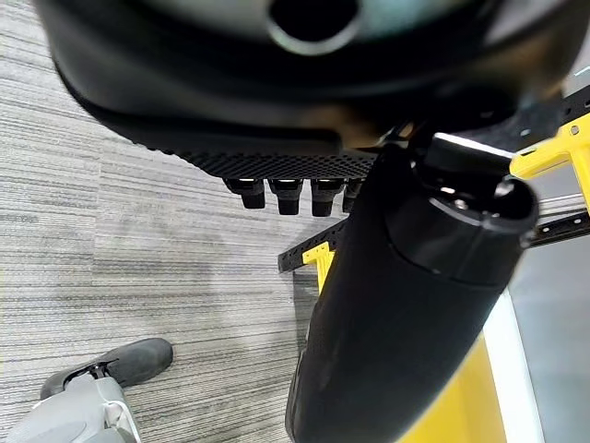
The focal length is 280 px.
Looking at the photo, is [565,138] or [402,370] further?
[565,138]

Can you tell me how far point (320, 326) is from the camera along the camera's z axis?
75mm

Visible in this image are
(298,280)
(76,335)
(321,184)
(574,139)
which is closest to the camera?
(321,184)

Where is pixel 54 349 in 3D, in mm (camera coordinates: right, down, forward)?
(-402, 191, 438)

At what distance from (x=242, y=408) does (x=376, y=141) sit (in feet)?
2.057

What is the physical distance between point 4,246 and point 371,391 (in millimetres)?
617

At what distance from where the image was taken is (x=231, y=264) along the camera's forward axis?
61.3cm

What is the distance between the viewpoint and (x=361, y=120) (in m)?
0.056

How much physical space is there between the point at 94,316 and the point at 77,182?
0.242 m

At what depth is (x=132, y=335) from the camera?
49.2 centimetres

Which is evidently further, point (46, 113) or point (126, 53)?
point (46, 113)

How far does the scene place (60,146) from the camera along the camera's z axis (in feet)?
1.668

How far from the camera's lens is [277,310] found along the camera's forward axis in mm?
638

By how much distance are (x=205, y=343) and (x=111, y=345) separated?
154 millimetres

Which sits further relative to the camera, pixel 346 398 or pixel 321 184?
pixel 321 184

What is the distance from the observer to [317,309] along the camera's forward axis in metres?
0.080

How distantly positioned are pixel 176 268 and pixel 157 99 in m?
0.565

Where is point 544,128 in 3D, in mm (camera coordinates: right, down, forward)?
(45, -19, 54)

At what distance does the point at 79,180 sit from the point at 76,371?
0.324m

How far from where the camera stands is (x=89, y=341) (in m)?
0.462

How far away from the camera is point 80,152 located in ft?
1.711

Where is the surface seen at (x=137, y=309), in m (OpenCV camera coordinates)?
(-0.308, 0.145, 0.505)

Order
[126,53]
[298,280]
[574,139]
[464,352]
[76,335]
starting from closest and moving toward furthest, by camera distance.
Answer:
[126,53] → [464,352] → [574,139] → [76,335] → [298,280]
